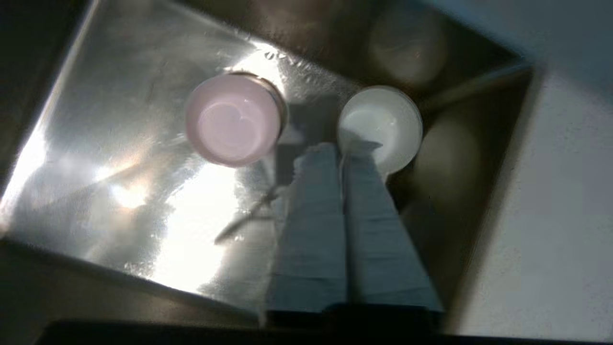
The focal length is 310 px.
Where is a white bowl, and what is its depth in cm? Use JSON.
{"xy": [380, 124], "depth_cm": 43.5}
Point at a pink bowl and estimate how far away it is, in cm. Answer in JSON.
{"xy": [233, 119], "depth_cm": 41.5}
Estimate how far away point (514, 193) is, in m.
0.251
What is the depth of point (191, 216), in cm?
40.9
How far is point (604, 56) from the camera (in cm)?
27.1
